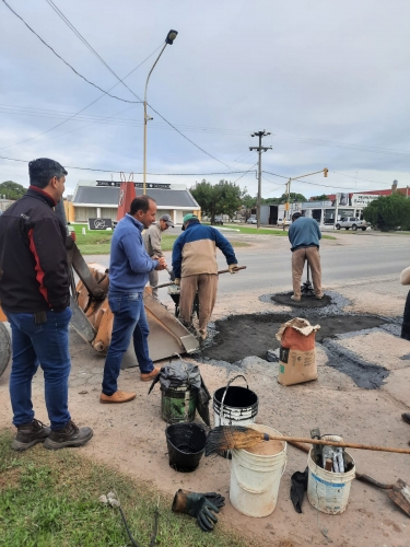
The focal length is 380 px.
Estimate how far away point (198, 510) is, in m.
2.336
